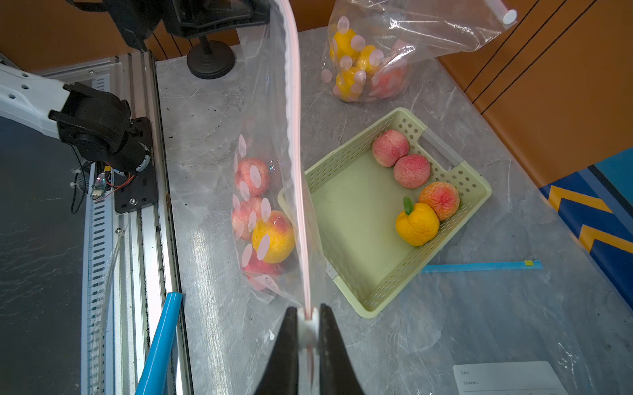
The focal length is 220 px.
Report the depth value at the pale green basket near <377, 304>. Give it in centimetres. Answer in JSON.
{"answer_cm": 29.7}
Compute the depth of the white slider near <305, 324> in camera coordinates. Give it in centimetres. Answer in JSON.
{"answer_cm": 8.5}
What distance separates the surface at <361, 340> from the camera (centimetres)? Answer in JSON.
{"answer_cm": 34.6}
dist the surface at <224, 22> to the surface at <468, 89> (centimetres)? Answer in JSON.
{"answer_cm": 62.8}
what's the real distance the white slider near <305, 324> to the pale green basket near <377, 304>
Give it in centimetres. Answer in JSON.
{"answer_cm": 24.9}
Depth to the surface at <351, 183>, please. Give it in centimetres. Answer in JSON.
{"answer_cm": 44.4}
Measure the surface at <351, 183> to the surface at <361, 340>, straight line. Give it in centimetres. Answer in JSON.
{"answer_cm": 25.2}
